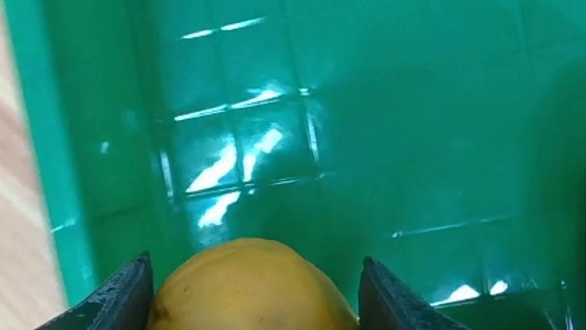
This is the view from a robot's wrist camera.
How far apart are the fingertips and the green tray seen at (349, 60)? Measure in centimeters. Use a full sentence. The gap from the gripper tips to the green tray seen at (349, 60) is around 9.2 cm.
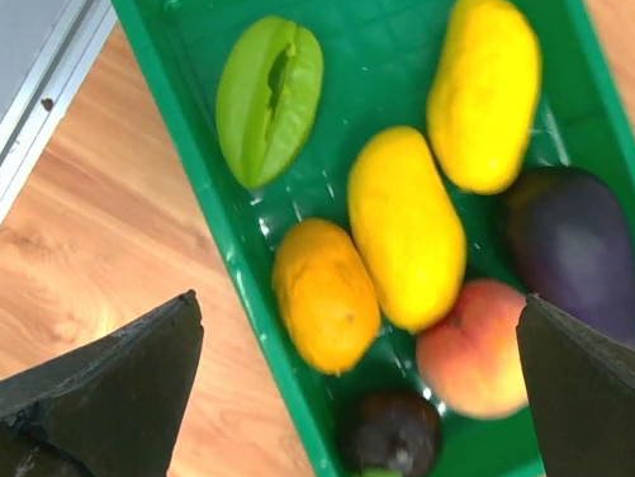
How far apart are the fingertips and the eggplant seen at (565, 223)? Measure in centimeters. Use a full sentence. The gap from the gripper tips to the eggplant seen at (565, 223) is around 19.3 cm.
